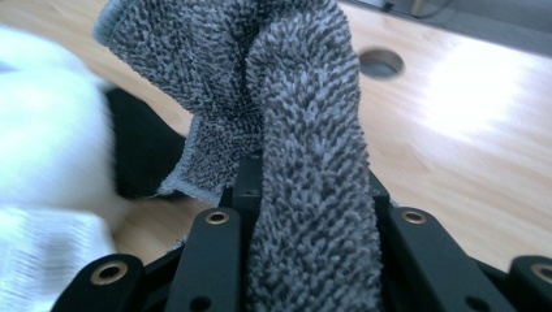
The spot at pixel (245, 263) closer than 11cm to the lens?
yep
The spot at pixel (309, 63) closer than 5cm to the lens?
nope
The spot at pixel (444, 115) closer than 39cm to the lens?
yep
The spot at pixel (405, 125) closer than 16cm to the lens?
nope
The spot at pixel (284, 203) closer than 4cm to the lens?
nope
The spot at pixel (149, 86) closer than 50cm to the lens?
yep
